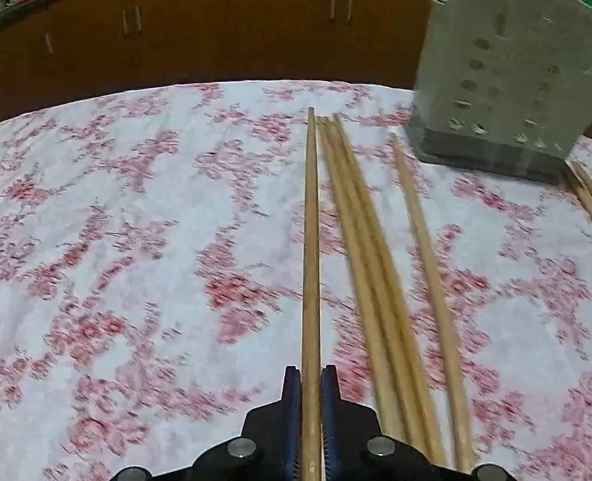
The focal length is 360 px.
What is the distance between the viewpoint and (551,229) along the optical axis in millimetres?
191

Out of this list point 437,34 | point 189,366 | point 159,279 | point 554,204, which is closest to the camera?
point 189,366

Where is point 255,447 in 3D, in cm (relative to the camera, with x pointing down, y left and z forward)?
(4.4, 0.9, 6.7)

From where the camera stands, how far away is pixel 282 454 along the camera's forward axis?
0.07m

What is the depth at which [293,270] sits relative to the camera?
0.525ft

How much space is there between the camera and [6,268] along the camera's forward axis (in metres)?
0.16

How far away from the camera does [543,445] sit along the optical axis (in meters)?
0.10

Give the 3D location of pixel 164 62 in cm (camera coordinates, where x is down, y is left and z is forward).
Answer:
(-70.6, 50.7, 120.5)

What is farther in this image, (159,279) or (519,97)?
(519,97)

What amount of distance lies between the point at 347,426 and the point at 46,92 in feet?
5.79

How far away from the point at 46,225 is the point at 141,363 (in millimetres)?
121

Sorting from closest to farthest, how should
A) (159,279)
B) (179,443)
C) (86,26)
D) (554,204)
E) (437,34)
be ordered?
(179,443)
(159,279)
(437,34)
(554,204)
(86,26)

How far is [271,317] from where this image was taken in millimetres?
143

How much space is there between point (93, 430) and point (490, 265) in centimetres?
19.8

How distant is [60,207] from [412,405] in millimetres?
221

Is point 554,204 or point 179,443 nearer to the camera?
point 179,443

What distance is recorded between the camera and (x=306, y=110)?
265 millimetres

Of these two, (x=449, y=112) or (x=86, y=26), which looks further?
(x=86, y=26)

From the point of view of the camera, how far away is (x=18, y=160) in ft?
0.77

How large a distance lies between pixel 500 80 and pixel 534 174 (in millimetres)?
89

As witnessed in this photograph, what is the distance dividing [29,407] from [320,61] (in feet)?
4.47

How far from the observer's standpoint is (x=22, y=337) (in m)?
0.13

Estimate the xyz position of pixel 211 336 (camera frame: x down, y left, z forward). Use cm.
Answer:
(3.8, 3.4, 13.6)
